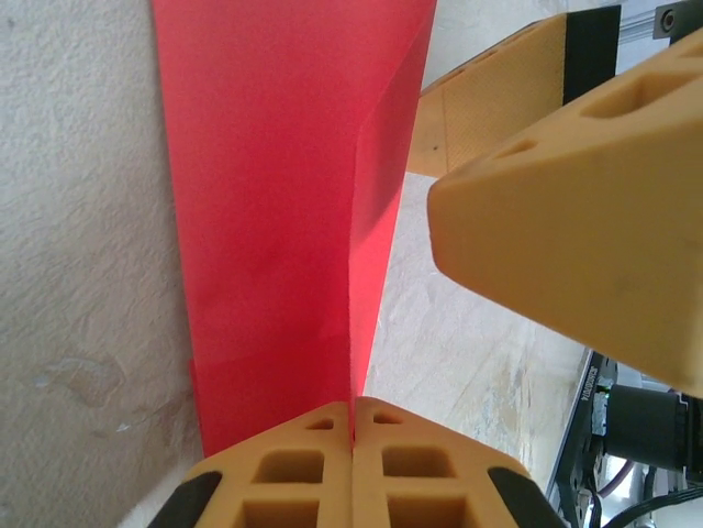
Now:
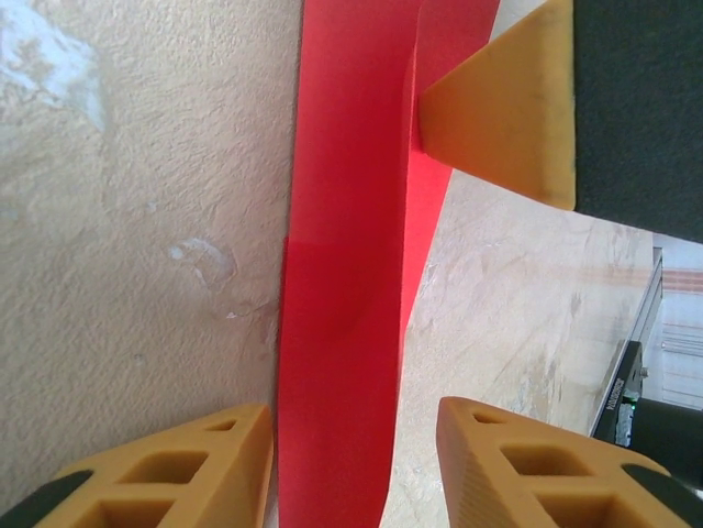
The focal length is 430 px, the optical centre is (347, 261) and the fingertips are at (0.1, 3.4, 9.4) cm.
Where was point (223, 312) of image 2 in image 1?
[112, 427]
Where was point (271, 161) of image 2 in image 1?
[156, 250]
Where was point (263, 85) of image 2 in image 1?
[135, 169]
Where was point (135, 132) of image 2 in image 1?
out of view
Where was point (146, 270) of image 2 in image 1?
[1, 409]
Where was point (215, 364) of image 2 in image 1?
[108, 484]
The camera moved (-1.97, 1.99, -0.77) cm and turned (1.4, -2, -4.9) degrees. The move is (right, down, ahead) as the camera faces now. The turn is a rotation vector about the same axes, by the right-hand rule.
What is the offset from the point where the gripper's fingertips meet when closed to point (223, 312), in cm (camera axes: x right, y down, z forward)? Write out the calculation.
Match in image 1: (112, 427)
Lens distortion: small
With the camera's turn undone = (112, 427) rotated by (-1.4, 2, 4.9) degrees = (116, 416)
Disparity in x = 116 - 223 = -107 px
Pixels from centre = 116 - 347 = -231 px
Depth = (focal length * move right - pixels from centre * move ahead) / disparity = (430 * (-1.97) - (-231) * (-0.77)) / (-107) = (-847.1 - 177.87) / (-107) = -1024.97 / (-107) = 9.6 cm
Right of the camera = (x - centre x) * depth / focal length = (223 - 347) * 9.6 / 430 = -2.8 cm
Down from the camera = (y - centre y) * depth / focal length = (312 - 261) * 9.6 / 430 = 1.1 cm
From the fingertips = (right, down, depth) - fingertips = (-2.8, 1.1, 9.6) - (0.1, 3.4, 9.4) = (-2.9, -2.3, 0.2) cm
If I closed now, would that point be between the fingertips? no
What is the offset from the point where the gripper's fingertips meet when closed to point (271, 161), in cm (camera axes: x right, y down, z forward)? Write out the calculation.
Match in image 1: (156, 250)
Lens distortion: small
With the camera's turn undone = (156, 250) rotated by (-1.4, 2, 4.9) degrees = (175, 245)
Disparity in x = 175 - 271 = -96 px
Pixels from centre = 175 - 347 = -172 px
Depth = (focal length * move right - pixels from centre * move ahead) / disparity = (430 * (-1.97) - (-172) * (-0.77)) / (-96) = (-847.1 - 132.44) / (-96) = -979.54 / (-96) = 10.2 cm
Right of the camera = (x - centre x) * depth / focal length = (271 - 347) * 10.2 / 430 = -1.8 cm
Down from the camera = (y - centre y) * depth / focal length = (161 - 261) * 10.2 / 430 = -2.4 cm
From the fingertips = (right, down, depth) - fingertips = (-1.8, -2.4, 10.2) - (0.1, 3.4, 9.4) = (-1.9, -5.8, 0.8) cm
If I closed now, would that point be between the fingertips? no
